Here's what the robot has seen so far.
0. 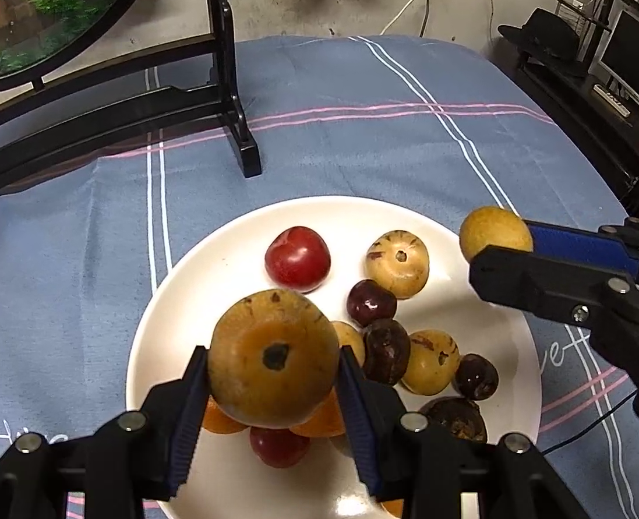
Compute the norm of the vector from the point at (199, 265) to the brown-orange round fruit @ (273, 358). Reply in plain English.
Estimated: 5.4 in.
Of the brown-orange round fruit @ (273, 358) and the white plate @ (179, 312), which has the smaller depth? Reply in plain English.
the brown-orange round fruit
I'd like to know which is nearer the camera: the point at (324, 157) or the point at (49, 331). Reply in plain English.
It looks like the point at (49, 331) is nearer.
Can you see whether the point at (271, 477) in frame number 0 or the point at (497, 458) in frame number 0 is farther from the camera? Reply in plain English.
The farther one is the point at (271, 477) in frame number 0.
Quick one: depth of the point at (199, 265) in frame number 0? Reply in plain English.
Roughly 8.7 in from the viewpoint.
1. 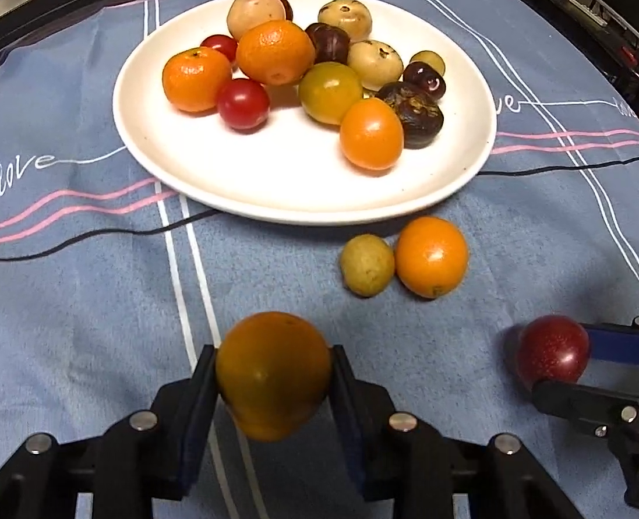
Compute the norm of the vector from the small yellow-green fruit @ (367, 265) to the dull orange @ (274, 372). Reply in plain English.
Approximately 3.1 in.
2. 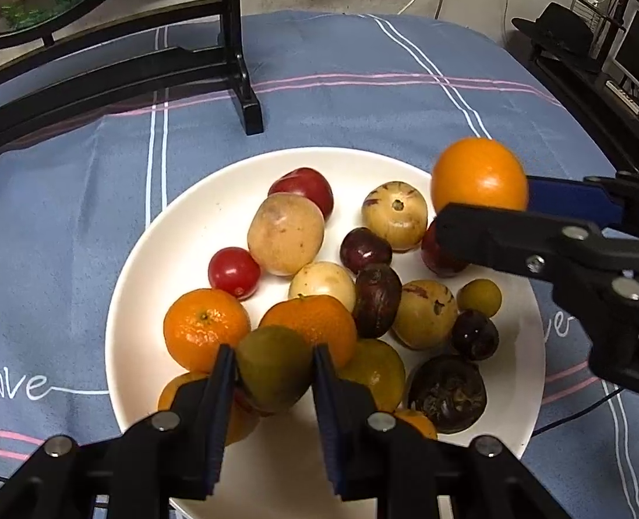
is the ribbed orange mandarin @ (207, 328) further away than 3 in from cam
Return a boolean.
true
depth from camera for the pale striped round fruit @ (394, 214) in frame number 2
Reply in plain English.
I'd say 8.8 in.
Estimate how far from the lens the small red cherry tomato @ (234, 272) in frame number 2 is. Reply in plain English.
Around 7.6 in.
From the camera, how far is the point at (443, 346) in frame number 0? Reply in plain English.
It's 7.9 in away.
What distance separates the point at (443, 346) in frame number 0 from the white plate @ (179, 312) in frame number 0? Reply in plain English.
I'd say 6.4 in.
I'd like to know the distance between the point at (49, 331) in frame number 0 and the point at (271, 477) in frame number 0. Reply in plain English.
Close to 7.5 in.
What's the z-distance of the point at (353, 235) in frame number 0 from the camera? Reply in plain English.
Roughly 10.1 in from the viewpoint.
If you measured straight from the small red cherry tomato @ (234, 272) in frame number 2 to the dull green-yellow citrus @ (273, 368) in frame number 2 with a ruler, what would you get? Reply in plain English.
Roughly 3.8 in.
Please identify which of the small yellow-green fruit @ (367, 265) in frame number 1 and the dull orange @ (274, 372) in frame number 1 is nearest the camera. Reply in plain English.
It looks like the dull orange is nearer.
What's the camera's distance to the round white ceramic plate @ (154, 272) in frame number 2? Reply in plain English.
I'd say 7.7 in.
